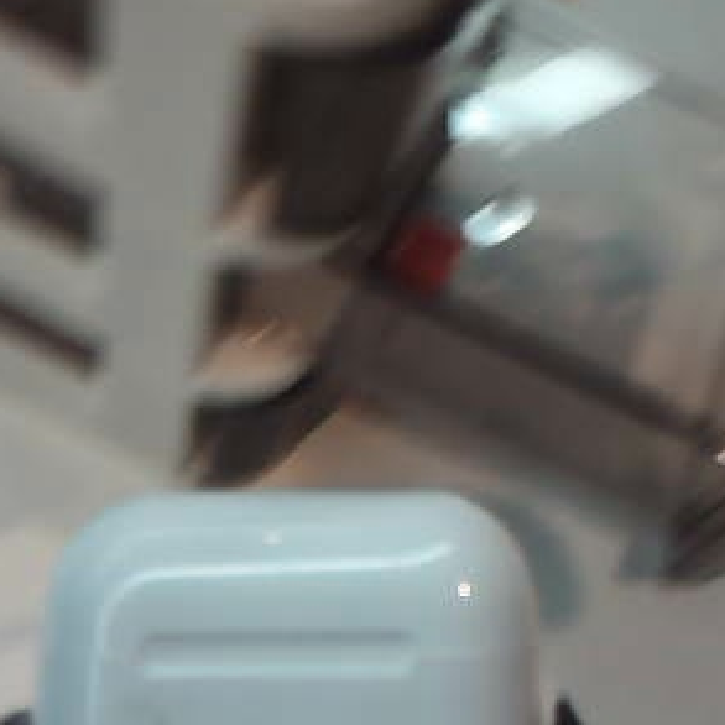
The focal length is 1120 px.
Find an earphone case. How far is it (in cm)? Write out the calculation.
Pixel: (290, 706)
Endpoints: (38, 697), (543, 697)
Size in the image = 543 - 38 = 505 px
True size ~ 4.5 cm
Distance from the camera = focal length * true size / size in the image = 1120 * 4.5 / 505 = 10.0 cm
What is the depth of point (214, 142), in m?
0.161
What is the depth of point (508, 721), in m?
0.100
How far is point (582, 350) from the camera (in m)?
0.295
